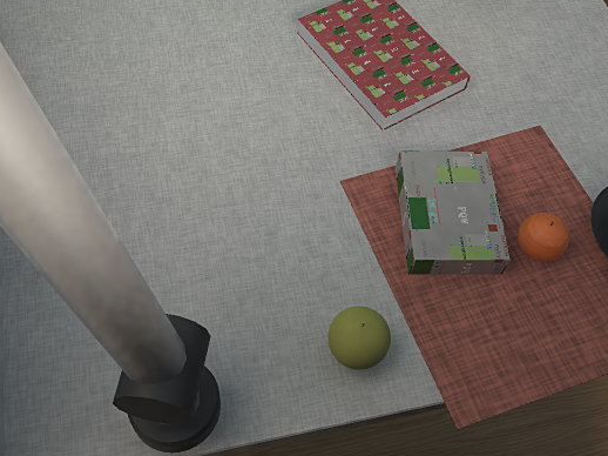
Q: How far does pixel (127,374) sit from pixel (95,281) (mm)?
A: 191 mm
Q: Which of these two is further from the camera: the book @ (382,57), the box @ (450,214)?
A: the book
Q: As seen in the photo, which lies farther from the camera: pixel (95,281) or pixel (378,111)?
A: pixel (378,111)
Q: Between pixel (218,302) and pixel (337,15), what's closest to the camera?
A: pixel (218,302)
